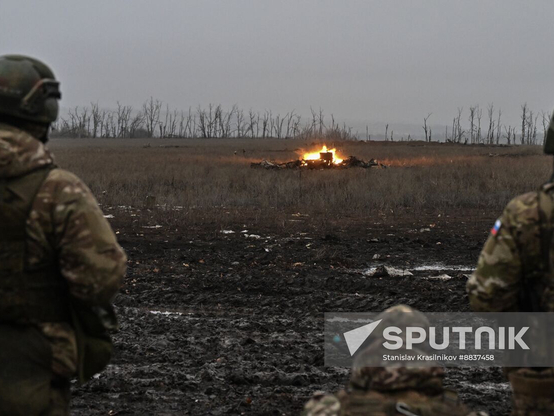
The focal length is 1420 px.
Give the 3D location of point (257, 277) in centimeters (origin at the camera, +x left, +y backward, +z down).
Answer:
(27, -1965, 95)

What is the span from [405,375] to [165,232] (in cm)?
2336

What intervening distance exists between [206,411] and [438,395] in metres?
5.64

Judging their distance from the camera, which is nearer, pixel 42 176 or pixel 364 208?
pixel 42 176

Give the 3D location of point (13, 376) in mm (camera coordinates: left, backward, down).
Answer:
(1010, -5473, 648)

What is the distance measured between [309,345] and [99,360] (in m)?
7.80

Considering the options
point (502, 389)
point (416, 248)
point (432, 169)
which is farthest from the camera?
point (432, 169)

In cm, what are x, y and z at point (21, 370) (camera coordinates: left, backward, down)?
(99, -550, 63)

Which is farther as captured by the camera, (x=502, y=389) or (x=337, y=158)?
(x=337, y=158)

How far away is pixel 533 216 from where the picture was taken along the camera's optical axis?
589cm

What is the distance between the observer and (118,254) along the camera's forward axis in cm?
564

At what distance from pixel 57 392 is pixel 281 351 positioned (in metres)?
7.50

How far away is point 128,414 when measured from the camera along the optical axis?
10291mm

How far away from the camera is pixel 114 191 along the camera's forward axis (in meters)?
42.8

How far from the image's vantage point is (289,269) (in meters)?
21.0

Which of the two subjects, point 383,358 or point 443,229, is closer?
point 383,358

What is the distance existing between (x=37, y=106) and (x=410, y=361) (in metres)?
1.93

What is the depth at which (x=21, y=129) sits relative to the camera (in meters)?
5.79

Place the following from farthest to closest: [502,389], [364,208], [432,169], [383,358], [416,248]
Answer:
[432,169]
[364,208]
[416,248]
[502,389]
[383,358]

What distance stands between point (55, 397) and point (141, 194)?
36218mm

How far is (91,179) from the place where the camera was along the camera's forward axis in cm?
4807

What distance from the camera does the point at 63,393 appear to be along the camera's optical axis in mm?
5850

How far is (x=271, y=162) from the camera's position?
65637 millimetres
